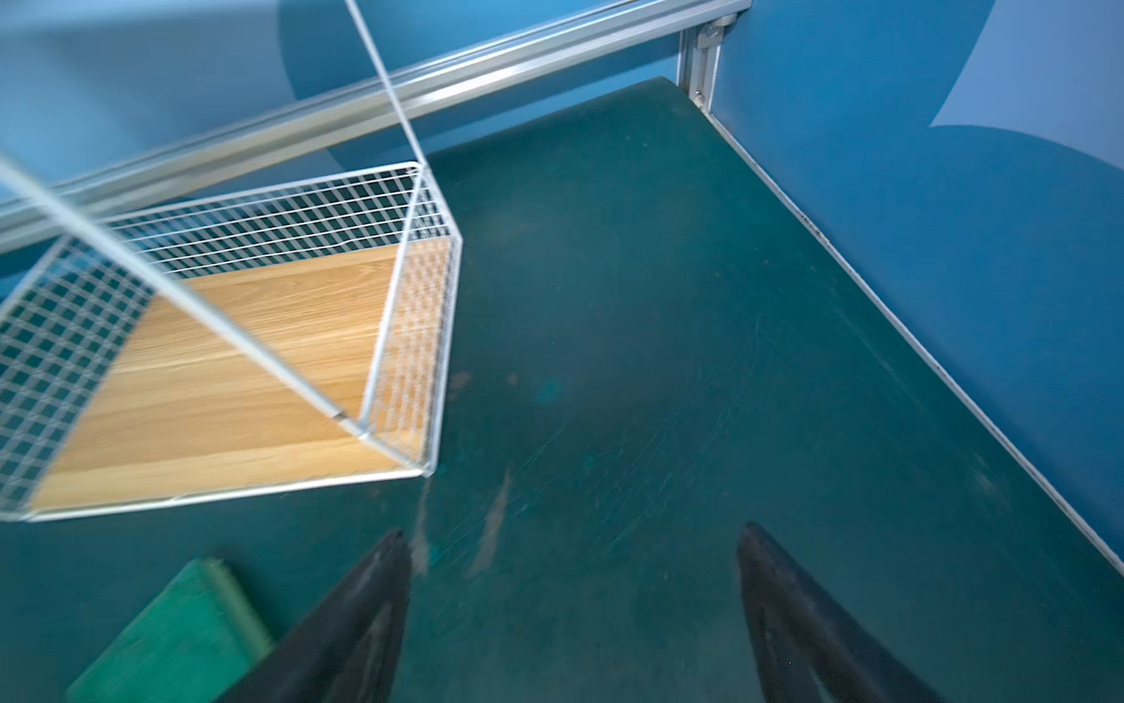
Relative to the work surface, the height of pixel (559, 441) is 0.0 centimeters.
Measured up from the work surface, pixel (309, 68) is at 10.7 centimeters.
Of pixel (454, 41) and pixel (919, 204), pixel (919, 204) is lower.
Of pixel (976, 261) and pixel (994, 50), pixel (976, 261) is lower.
